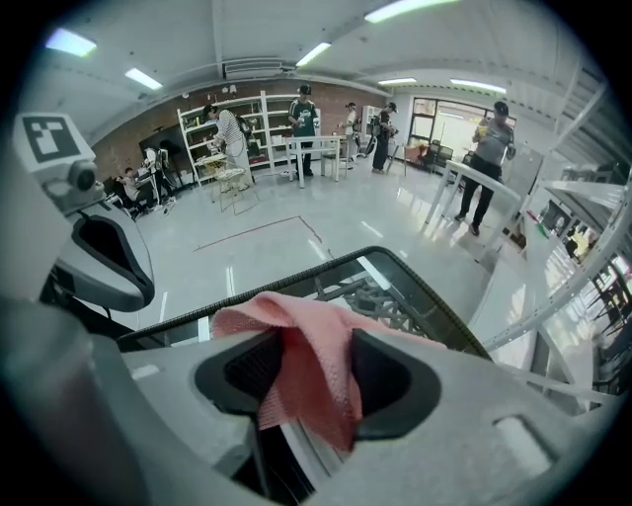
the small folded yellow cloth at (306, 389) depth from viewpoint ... not found
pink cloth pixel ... (297, 331)
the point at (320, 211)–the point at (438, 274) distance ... 1.4 metres
